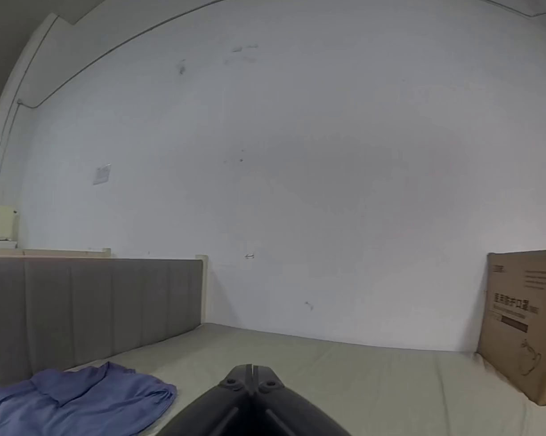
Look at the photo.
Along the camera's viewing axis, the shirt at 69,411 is 31 centimeters out.
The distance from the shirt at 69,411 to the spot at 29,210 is 337 centimeters.
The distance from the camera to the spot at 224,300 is 132 centimeters.
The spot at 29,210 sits 226 centimeters from the camera.
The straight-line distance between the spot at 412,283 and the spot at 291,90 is 125 centimeters.
